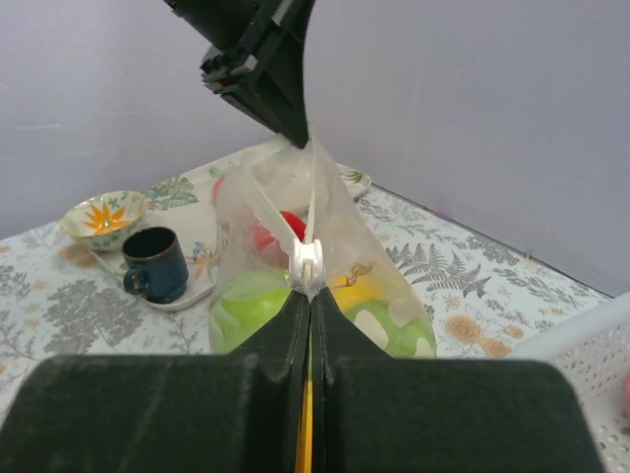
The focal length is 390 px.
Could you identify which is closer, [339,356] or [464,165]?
[339,356]

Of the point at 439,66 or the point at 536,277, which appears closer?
the point at 536,277

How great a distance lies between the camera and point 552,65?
18.07 inches

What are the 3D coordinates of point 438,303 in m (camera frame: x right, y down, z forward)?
(0.154, 0.083, 0.481)

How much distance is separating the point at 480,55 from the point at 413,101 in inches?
5.04

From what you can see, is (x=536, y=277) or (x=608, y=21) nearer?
(x=608, y=21)

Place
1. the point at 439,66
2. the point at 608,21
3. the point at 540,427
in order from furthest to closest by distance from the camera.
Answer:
1. the point at 439,66
2. the point at 608,21
3. the point at 540,427

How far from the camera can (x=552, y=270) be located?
52.6 centimetres

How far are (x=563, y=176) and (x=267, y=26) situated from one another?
16.76 inches

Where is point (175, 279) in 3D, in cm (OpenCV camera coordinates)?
(-17.0, 5.2, 47.2)

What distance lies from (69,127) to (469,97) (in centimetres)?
64.5

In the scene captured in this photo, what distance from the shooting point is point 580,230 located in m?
0.509

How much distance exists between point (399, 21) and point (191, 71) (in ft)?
1.314

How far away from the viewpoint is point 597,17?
411 millimetres

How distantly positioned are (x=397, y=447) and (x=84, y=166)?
31.44 inches

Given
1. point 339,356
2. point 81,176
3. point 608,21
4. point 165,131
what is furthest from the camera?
point 165,131

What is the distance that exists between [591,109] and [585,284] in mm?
232

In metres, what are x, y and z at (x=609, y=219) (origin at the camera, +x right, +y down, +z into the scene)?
(0.366, -0.021, 0.477)

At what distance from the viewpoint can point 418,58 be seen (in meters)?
0.589

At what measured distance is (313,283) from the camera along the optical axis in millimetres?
129

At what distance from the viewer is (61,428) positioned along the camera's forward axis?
0.030 metres

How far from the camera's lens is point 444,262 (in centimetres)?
54.3

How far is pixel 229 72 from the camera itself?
0.280 metres
